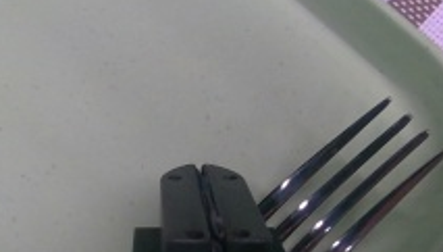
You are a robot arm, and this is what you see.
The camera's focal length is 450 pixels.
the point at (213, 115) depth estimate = 0.124 m
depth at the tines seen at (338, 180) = 0.122 m
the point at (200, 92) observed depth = 0.125 m
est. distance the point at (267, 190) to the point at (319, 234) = 0.017 m
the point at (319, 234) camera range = 0.117 m
